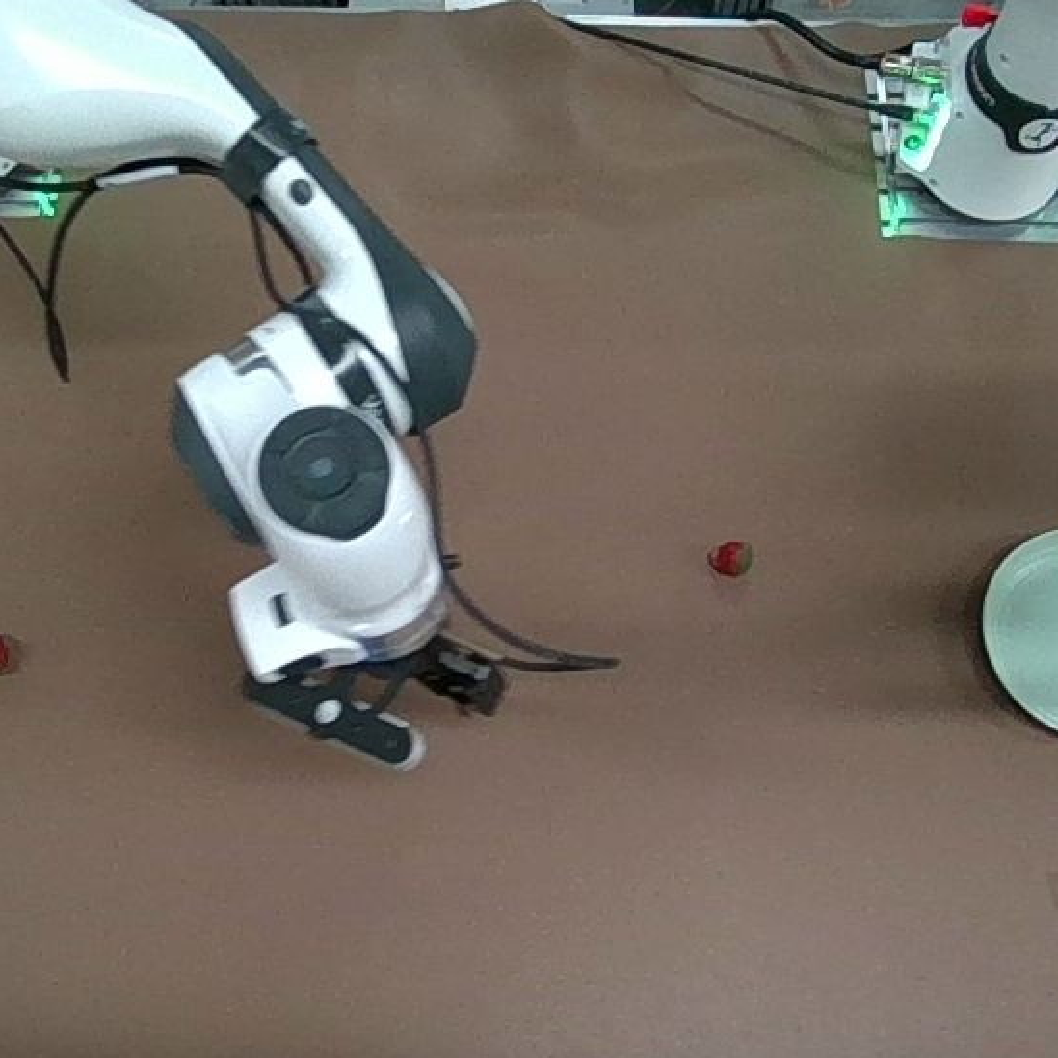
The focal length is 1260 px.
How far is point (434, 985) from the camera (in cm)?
101.5
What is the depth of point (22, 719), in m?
1.09
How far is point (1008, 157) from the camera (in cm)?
118.1
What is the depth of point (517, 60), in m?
1.29
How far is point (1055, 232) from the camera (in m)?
1.25
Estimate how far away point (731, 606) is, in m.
1.12
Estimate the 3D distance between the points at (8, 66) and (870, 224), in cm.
89.1
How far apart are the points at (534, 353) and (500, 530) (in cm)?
18.8
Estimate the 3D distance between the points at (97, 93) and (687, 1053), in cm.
79.2
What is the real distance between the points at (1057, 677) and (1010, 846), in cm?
16.2
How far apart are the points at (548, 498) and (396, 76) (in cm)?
49.6
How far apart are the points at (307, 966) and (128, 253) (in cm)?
71.5
